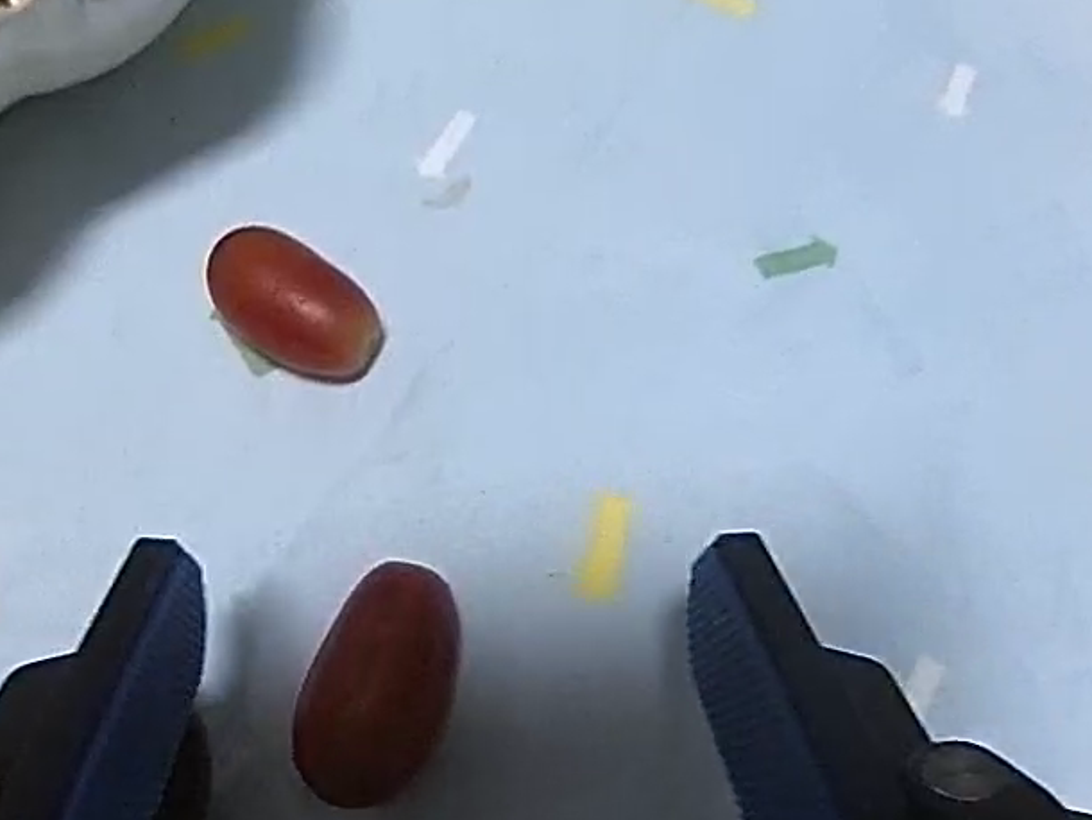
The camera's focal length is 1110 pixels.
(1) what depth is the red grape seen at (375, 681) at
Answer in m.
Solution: 0.130
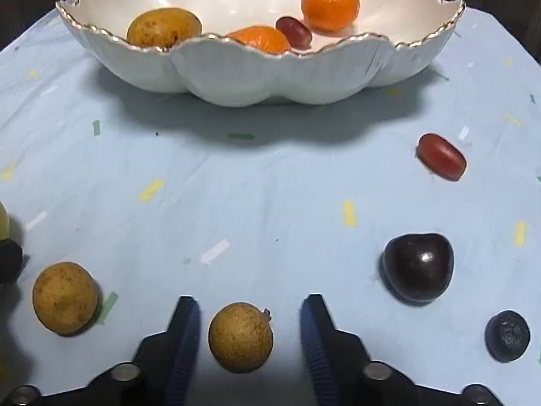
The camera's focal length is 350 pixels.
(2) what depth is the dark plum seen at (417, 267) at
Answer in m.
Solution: 0.119
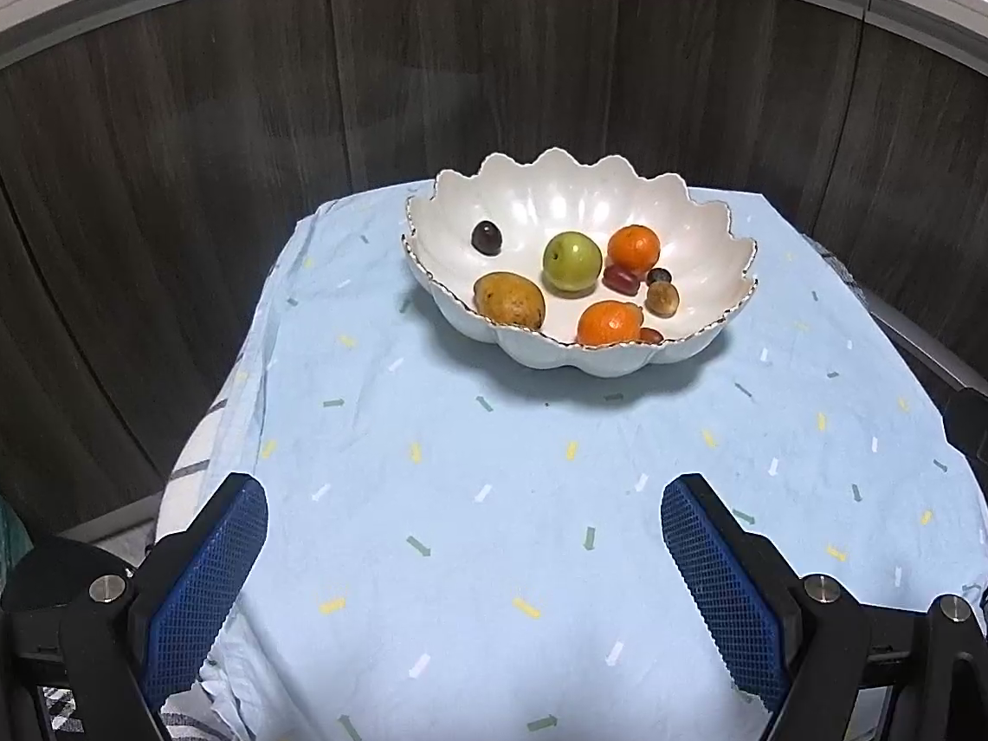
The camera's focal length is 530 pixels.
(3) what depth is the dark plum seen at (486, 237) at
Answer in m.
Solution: 0.461
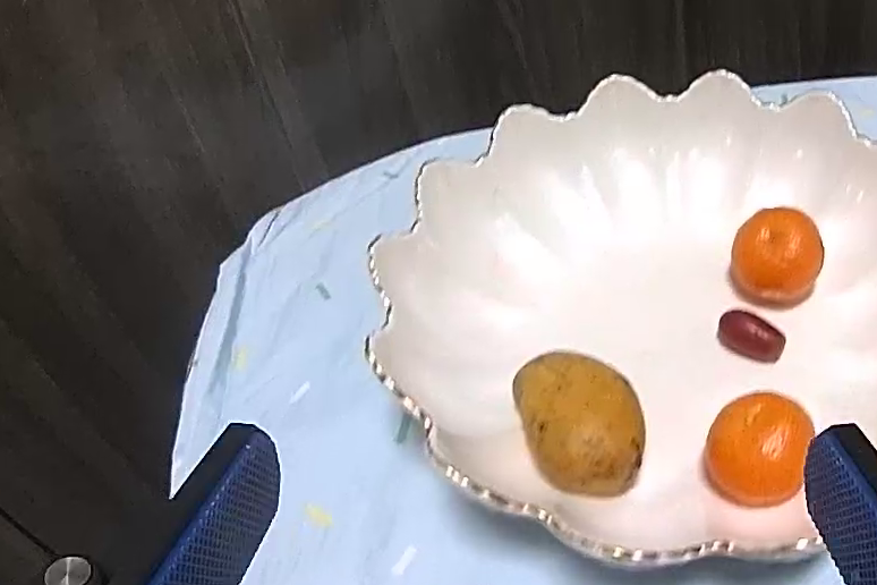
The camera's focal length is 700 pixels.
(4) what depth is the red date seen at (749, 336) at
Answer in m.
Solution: 0.308
